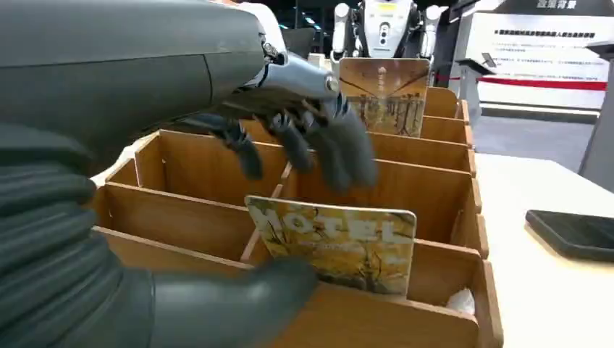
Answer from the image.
sensor-to-point 394,296 distance ... 12 centimeters
the hotel key card @ 337,242 distance from viewpoint ... 10 centimeters
point 384,321 camera range ... 12 centimeters
